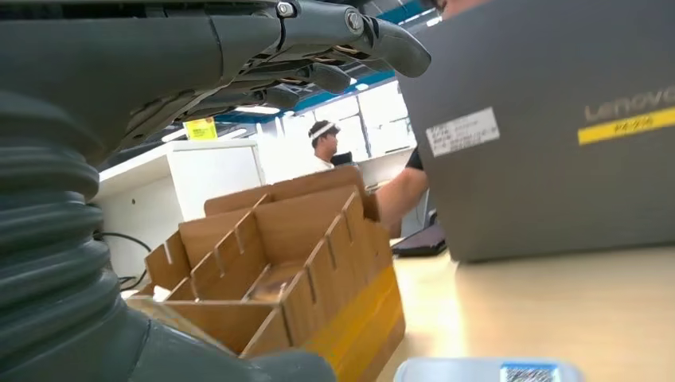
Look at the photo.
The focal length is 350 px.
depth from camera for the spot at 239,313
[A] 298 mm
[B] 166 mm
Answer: [B]
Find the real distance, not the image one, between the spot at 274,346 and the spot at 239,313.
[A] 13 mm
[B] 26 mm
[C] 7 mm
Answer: [B]
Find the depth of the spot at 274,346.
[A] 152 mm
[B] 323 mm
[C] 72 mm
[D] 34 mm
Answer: [A]
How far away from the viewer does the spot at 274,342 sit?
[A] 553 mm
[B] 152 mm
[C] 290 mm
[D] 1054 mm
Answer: [B]
